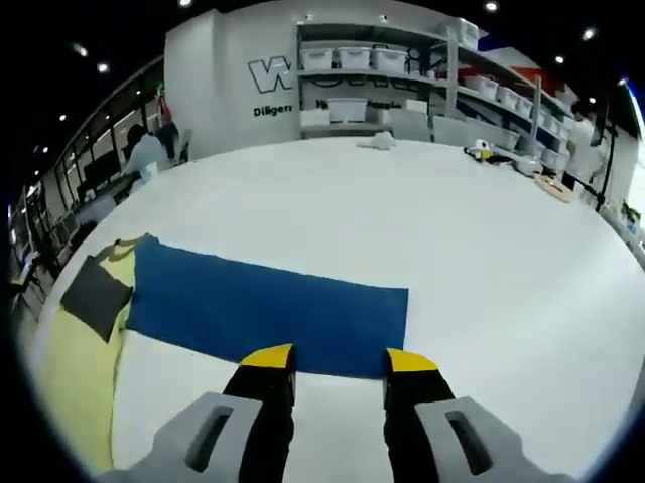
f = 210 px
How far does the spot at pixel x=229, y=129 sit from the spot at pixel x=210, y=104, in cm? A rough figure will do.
45 cm.

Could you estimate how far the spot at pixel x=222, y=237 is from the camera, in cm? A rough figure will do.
28 cm.

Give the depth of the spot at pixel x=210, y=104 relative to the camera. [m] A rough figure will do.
1.62 m.

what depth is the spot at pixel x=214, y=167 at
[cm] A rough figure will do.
63 cm.

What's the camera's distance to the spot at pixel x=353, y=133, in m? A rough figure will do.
2.13 m.

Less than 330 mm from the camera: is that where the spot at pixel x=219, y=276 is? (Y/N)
Y.

